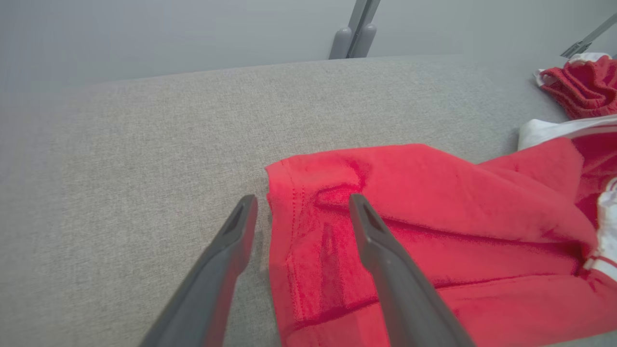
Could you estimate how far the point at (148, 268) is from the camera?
14.9 centimetres
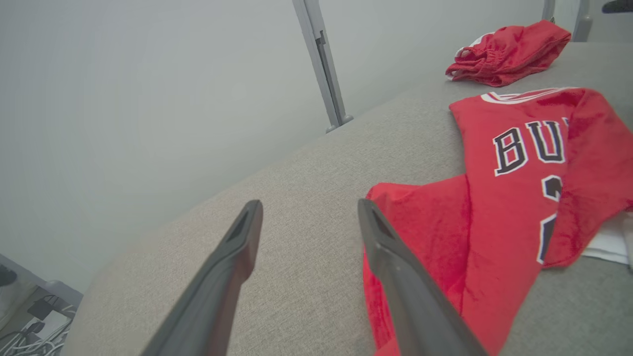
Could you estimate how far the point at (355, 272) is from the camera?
22.4 centimetres
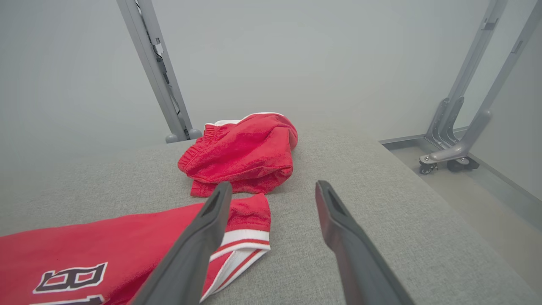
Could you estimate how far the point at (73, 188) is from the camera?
28.8 centimetres
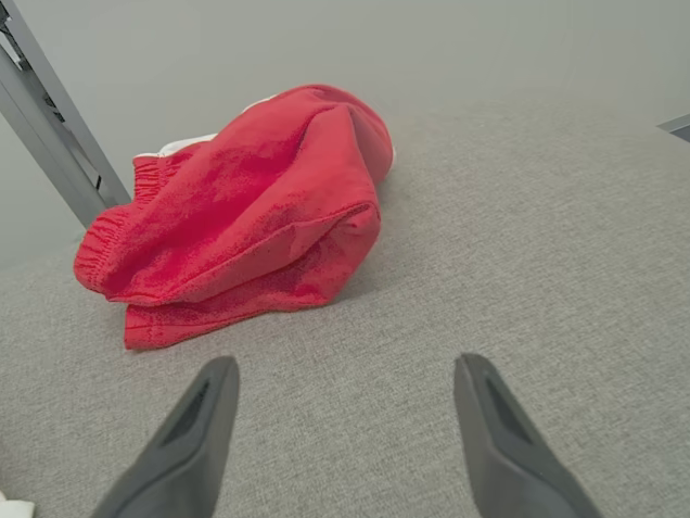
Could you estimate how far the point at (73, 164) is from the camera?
59.3 centimetres
